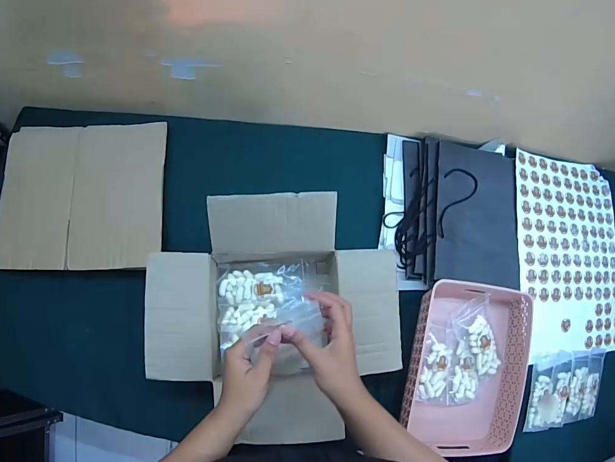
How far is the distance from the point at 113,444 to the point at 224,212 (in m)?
1.268

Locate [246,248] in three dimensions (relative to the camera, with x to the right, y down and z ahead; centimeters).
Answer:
(-9.4, 2.9, 58.4)

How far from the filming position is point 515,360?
636 millimetres

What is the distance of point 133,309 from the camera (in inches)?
22.55

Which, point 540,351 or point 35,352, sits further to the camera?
point 540,351

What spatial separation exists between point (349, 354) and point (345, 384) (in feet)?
0.129

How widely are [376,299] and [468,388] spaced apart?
11.19 inches

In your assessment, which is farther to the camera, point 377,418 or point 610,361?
point 610,361

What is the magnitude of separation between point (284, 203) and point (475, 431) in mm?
575

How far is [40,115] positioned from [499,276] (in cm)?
107.4

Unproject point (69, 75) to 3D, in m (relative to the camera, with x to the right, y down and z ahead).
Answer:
(-0.474, -0.290, 0.590)

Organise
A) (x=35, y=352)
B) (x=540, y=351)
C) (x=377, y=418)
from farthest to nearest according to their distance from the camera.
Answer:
(x=540, y=351) → (x=35, y=352) → (x=377, y=418)

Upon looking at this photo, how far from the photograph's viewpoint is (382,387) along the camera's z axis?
0.635m

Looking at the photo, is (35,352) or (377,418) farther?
(35,352)

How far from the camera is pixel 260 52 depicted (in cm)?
57.6

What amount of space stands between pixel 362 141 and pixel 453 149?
0.641 feet

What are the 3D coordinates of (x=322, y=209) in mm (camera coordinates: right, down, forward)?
(22, -32, 561)

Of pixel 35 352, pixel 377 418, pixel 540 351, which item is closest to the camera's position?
pixel 377 418

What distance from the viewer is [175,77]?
62.4 centimetres

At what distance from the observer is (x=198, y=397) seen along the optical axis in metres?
0.609

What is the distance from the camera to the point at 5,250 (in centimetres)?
59.0

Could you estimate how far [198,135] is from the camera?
28.98 inches

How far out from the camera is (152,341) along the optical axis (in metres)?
0.516
